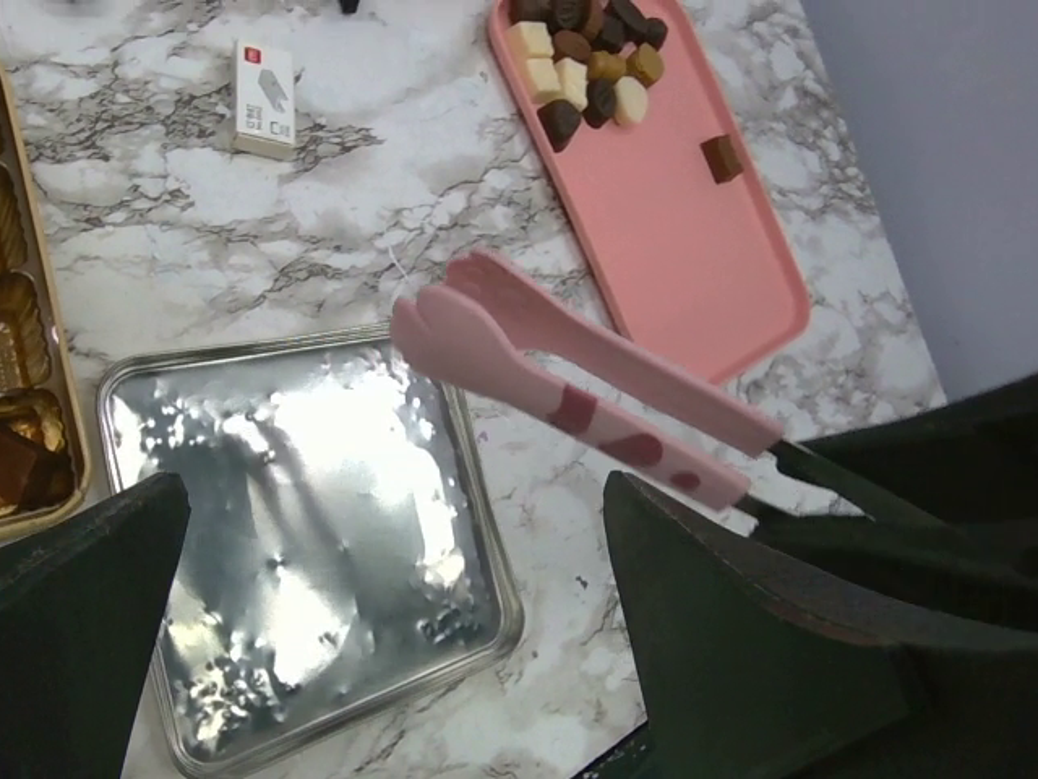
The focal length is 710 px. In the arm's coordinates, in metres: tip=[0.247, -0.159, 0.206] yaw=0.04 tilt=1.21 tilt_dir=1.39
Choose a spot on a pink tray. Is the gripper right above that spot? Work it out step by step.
Pink tray: at (680, 236)
Spot straight below the gripper: (189, 545)
Error right in the picture ≈ 0.336 m
Error up in the picture ≈ 0.238 m
Picture right, in the arm's axes = (cos(yaw), sin(yaw)) = (cos(0.04), sin(0.04)) = (0.999, 0.040)
Picture up, in the arm's axes = (-sin(yaw), cos(yaw)) = (-0.040, 0.999)
Move = error right * picture right + error up * picture up = 0.336 * (0.999, 0.040) + 0.238 * (-0.040, 0.999) = (0.326, 0.251) m
Goal = tip + move = (0.247, -0.159) + (0.326, 0.251) = (0.573, 0.092) m
Length of the move = sqrt(0.326^2 + 0.251^2) = 0.411 m
Lined up (within 0.02 m)? 0.411 >= 0.02, so no
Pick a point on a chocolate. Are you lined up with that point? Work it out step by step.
Chocolate: at (560, 117)
Spot straight below the gripper: (189, 545)
Error right in the picture ≈ 0.210 m
Error up in the picture ≈ 0.284 m
Picture right, in the arm's axes = (cos(yaw), sin(yaw)) = (cos(0.04), sin(0.04)) = (0.999, 0.040)
Picture up, in the arm's axes = (-sin(yaw), cos(yaw)) = (-0.040, 0.999)
Move = error right * picture right + error up * picture up = 0.210 * (0.999, 0.040) + 0.284 * (-0.040, 0.999) = (0.198, 0.292) m
Goal = tip + move = (0.247, -0.159) + (0.198, 0.292) = (0.445, 0.133) m
Length of the move = sqrt(0.198^2 + 0.292^2) = 0.353 m
Lined up (within 0.02 m)? 0.353 >= 0.02, so no
